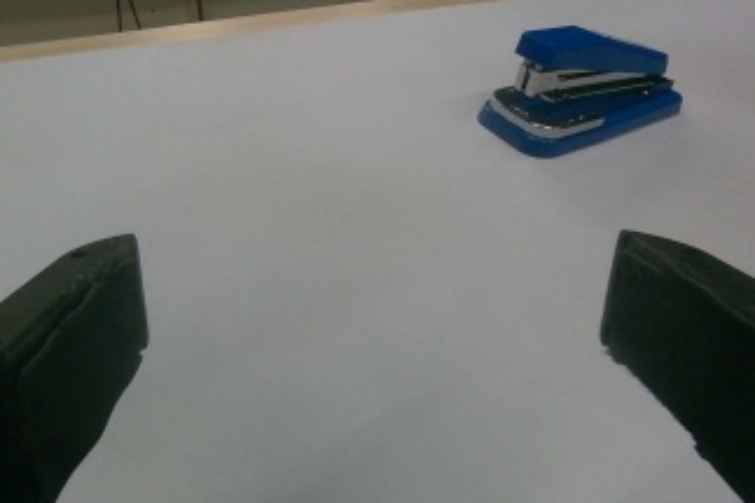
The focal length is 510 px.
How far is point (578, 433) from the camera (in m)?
0.158
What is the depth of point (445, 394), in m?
0.167
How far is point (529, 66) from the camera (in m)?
0.275
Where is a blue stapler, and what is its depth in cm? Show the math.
Position in the image: (592, 90)
Endpoints: (480, 114), (660, 54)
Size in pixels = √((660 − 480)² + (114 − 54)²) = 190 px
Actual size ≈ 11.3 cm
Depth = focal length × actual size / size in pixels = 510 × 11.3 / 190 = 30.3 cm
